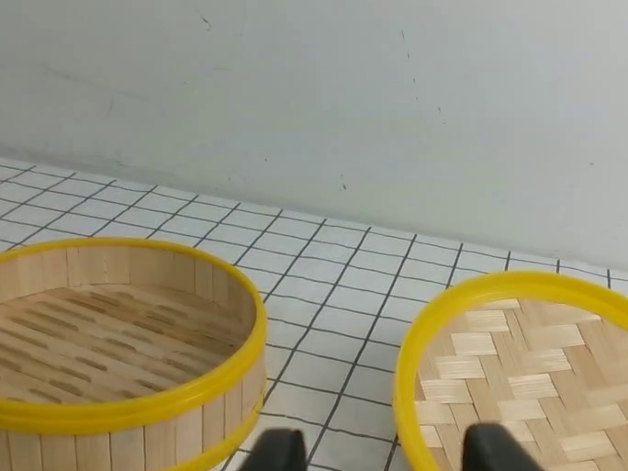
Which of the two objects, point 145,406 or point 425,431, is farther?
point 425,431

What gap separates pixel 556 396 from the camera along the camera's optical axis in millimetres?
544

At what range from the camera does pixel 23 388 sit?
21.07 inches

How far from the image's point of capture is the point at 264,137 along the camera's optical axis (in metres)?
0.874

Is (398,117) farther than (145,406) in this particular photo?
Yes

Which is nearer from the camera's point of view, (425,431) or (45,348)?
(425,431)

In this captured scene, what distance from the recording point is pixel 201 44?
85.6cm

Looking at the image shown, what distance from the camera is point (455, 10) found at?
76.1cm

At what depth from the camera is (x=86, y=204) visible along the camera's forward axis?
0.879 m

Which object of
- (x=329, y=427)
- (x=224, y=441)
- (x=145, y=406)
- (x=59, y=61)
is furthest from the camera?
(x=59, y=61)

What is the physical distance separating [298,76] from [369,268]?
208 millimetres

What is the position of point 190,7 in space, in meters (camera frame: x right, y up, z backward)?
(-0.122, 0.225, -0.843)

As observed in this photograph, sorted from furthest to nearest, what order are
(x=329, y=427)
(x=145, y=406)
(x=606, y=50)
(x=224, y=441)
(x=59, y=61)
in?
1. (x=59, y=61)
2. (x=606, y=50)
3. (x=329, y=427)
4. (x=224, y=441)
5. (x=145, y=406)

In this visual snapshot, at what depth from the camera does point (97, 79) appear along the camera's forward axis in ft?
2.986

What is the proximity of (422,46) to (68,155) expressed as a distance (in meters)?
0.428

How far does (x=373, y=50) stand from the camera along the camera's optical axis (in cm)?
80.0

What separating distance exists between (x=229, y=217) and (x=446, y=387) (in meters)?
0.395

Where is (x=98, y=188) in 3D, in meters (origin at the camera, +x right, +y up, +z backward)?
(-0.235, 0.051, -0.924)

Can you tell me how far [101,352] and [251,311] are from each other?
0.106 meters

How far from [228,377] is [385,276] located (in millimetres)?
294

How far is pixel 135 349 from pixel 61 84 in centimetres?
44.7

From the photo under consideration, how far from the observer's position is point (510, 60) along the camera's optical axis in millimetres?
761

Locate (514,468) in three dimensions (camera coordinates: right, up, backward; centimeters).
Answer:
(2.4, -2.8, -9.8)
